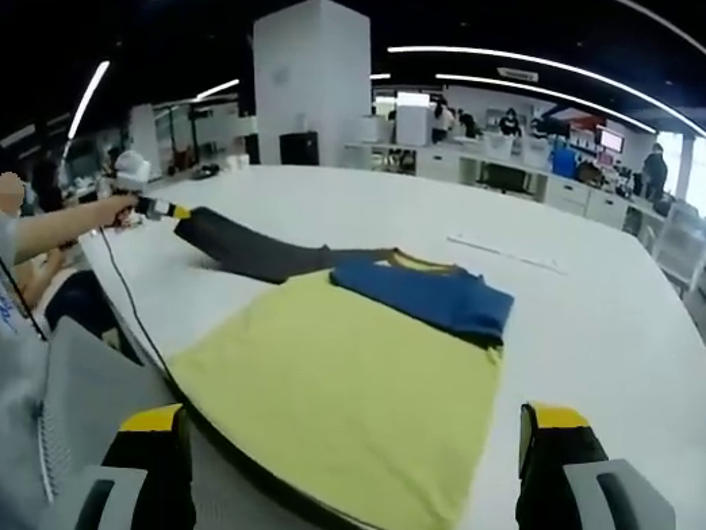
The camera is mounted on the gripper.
When you look at this picture and think about how far things are from the camera, which would you say is nearer, the blue sleeve @ [428, 294] or the garment @ [346, 392]?
The garment
Any idea how far the dark grey sleeve @ [252, 248] is from the blue sleeve @ [428, 294]?
Roughly 35.8 centimeters
What's the z-distance of the spot at [589, 388] from the camera?
Roughly 24.5 centimeters
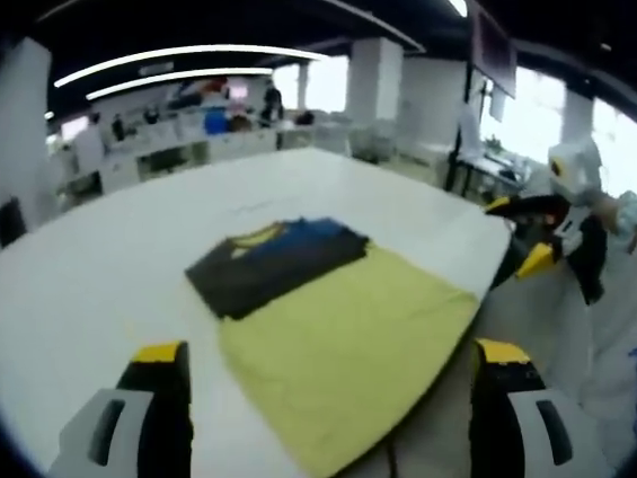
When you look at this picture and think about how far things are from the camera, which would you say is nearer, the yellow template @ [348, 347] or the spot at [309, 195]?
The yellow template @ [348, 347]
Any idea how far the folded dark garment @ [275, 268] is from the spot at [224, 389]?
Roughly 22.6 centimeters
What's the z-distance of the folded dark garment @ [275, 268] from the camera?
Roughly 40.8 centimeters
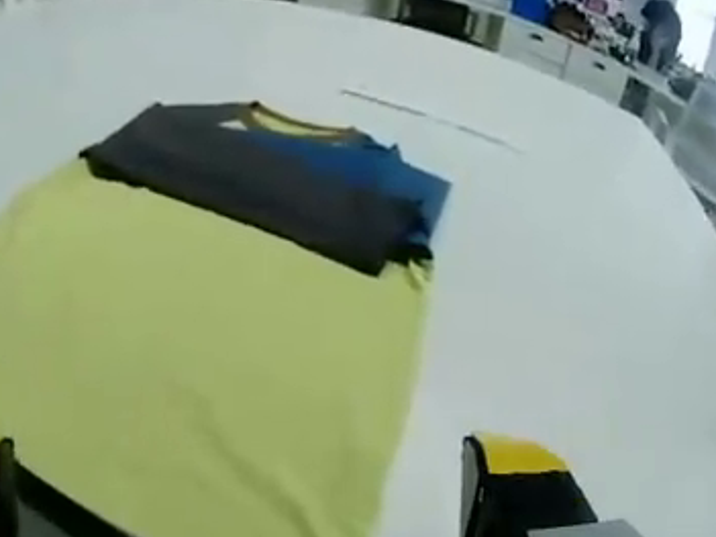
When you look at this picture and think about how far things are from the camera, which would you say is nearer, the spot at [288, 19] or the spot at [402, 403]?
The spot at [402, 403]
Any idea how far the yellow-green rectangular cloth template @ [178, 346] is from the spot at [288, 19]?
Roughly 87.1 centimeters
What's the z-distance of the yellow-green rectangular cloth template @ [178, 346] from the camera?
Roughly 24.2 centimeters
